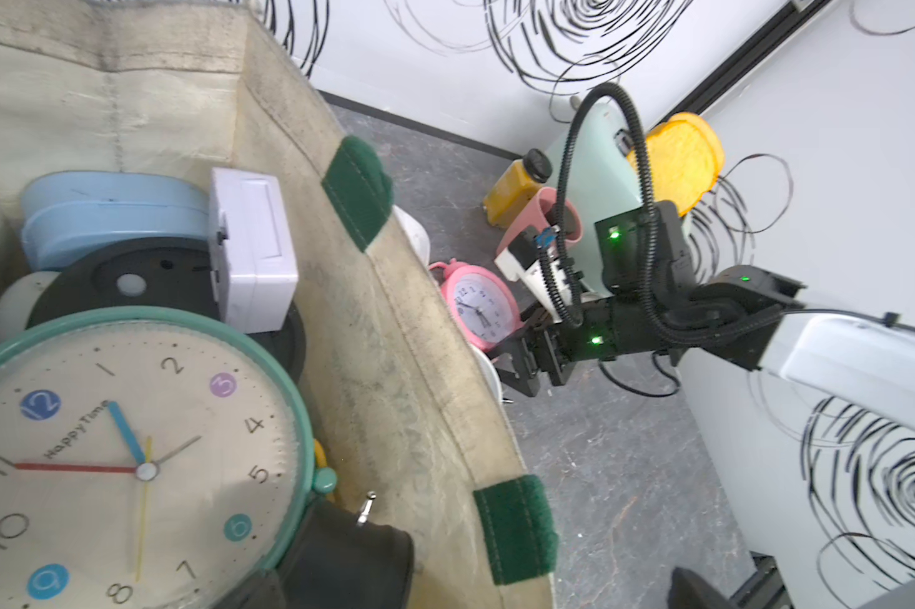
range to the white rounded clock at <107, 479> = 15.7 cm
remaining end effector advance to the pink alarm clock at <481, 302> = 38.3 cm
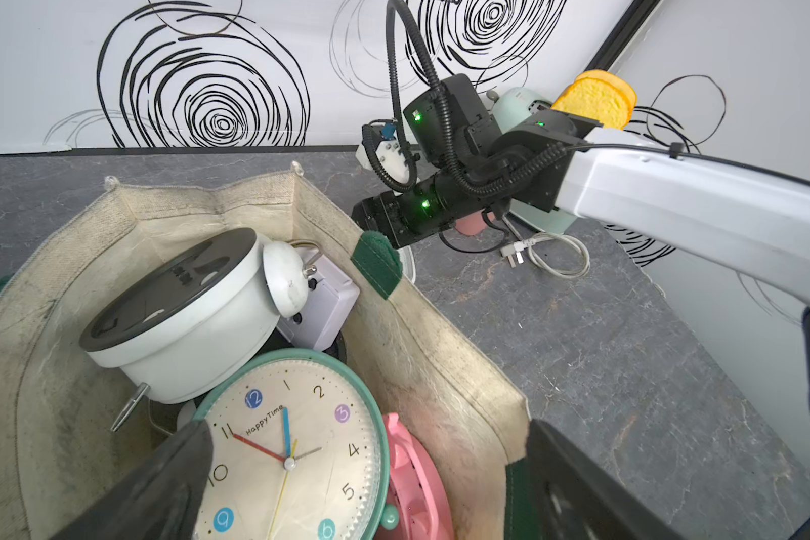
range to the teal round clock = 20.5 cm
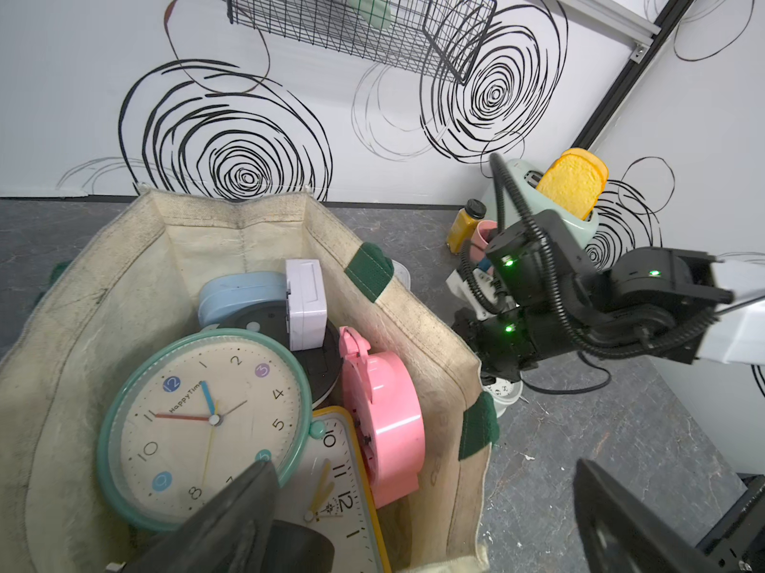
range to the pink alarm clock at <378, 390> = 23.5 cm
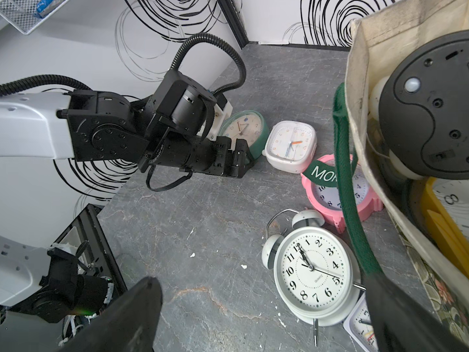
range to the green round clock at <237, 128> = 49.4 cm
